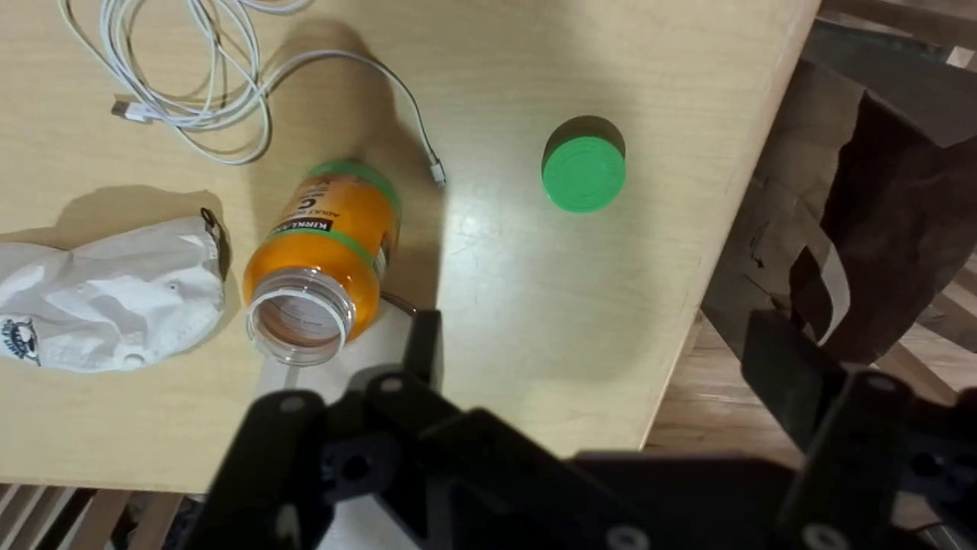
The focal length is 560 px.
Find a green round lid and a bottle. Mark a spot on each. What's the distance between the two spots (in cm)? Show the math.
Green round lid: pixel (585, 161), depth ≈ 46.5 cm
Bottle: pixel (317, 266), depth ≈ 35.7 cm
Difference across the image ≈ 20.9 cm
Depth difference = 46.5 − 35.7 = 10.8 cm
Total distance = √(difference across the image² + depth difference²) = √(20.9² + 10.8²) = 23.5 cm
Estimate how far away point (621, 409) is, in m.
0.656
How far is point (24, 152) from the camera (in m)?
0.469
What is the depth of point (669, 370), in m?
0.624
